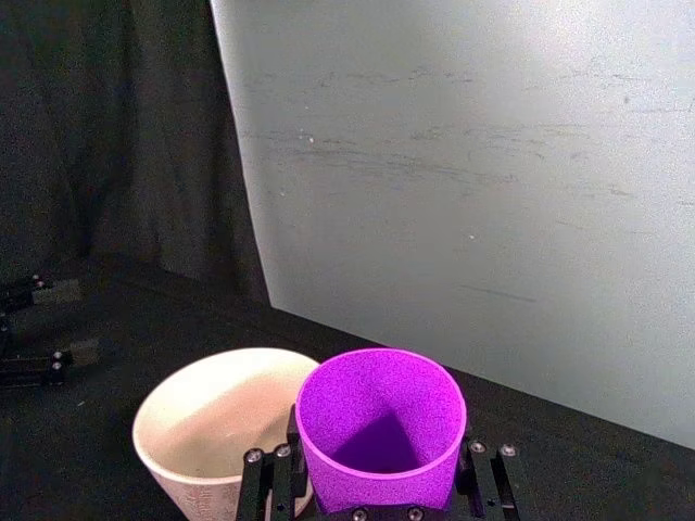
**Tell me which of the point at (629, 461) and the point at (439, 414) is more distant from the lens.**
the point at (629, 461)

**How far from the camera would you say the dark curtain located at (110, 141) is? Roughly is fine. Don't use digits.**
seven hundred ninety-one millimetres

**In three-dimensional space, how far apart are the dark curtain located at (110, 141) and the cup located at (380, 426)? Roughly is fine. Don't use digits.**
eight hundred twenty-eight millimetres

**Please report the distance between the lens and the point at (92, 485). Roughly is fine. Don't use digits.**
three hundred twenty-five millimetres

**For the log: distance between the point at (629, 461) and the bowl located at (218, 423)? Roughly is fine. Don't use digits.**
three hundred twenty millimetres

**So how far away from us is the cup located at (380, 426) in this picture? Roughly is fine. Don't use digits.**
one hundred sixty millimetres

**Measure the straight-line distance from the point at (130, 100) to the point at (439, 414). Roughly is fine. Don't use digits.**
eight hundred forty-eight millimetres

